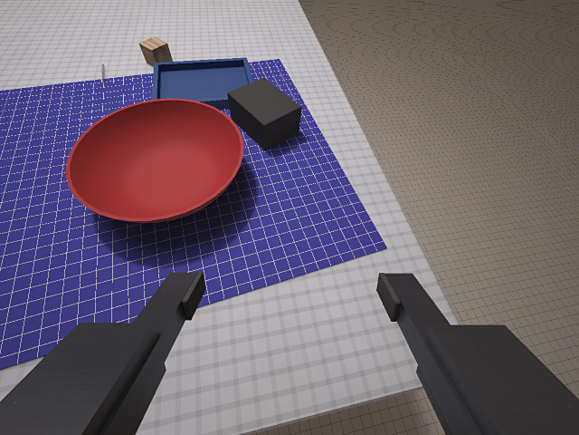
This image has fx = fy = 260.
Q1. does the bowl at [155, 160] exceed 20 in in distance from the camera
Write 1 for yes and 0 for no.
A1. 0

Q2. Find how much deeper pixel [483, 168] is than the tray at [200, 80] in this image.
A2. 42.0 in

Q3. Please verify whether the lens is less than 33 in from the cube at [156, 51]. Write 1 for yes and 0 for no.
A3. 1

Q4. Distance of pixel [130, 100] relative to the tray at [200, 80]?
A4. 4.0 in

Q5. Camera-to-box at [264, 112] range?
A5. 11.8 in

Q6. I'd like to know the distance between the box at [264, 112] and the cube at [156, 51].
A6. 8.9 in

